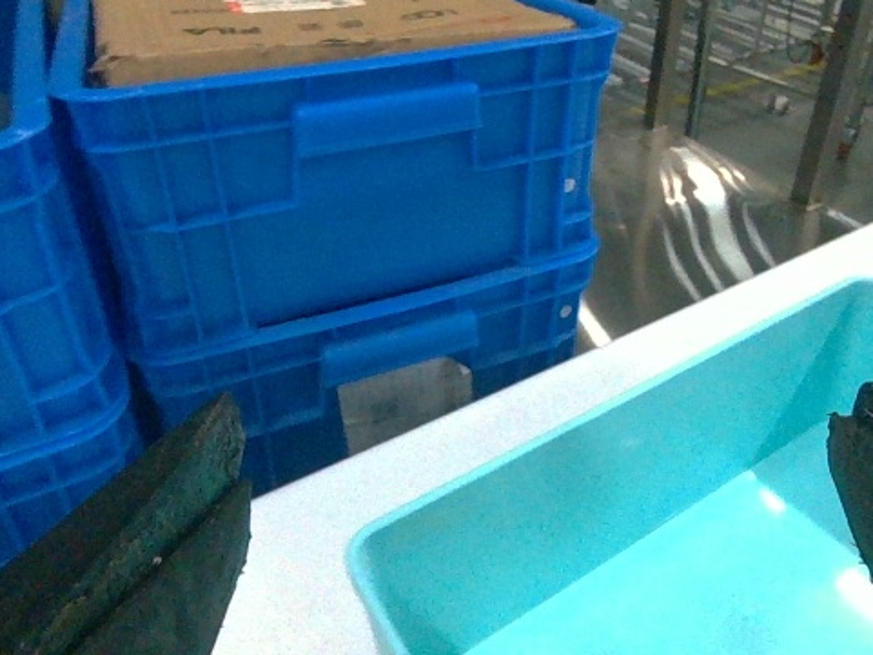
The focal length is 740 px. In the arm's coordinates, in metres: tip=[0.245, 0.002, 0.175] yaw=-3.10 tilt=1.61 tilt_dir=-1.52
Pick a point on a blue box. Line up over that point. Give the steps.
Blue box: pixel (271, 196)
Going straight down, the gripper lands at: (536, 626)
Gap right in the picture ≈ -0.124 m
Gap up in the picture ≈ 0.286 m
Picture right, in the arm's axes = (cos(yaw), sin(yaw)) = (cos(-3.10), sin(-3.10)) = (-0.999, -0.042)
Picture up, in the arm's axes = (-sin(yaw), cos(yaw)) = (0.042, -0.999)
Move = gap right * picture right + gap up * picture up = -0.124 * (-0.999, -0.042) + 0.286 * (0.042, -0.999) = (0.136, -0.281) m
Goal = tip + move = (0.245, 0.002) + (0.136, -0.281) = (0.381, -0.279) m
Distance to move = sqrt(0.136^2 + (-0.281)^2) = 0.312 m
Lined up already (within 0.02 m)? 0.312 >= 0.02, so no
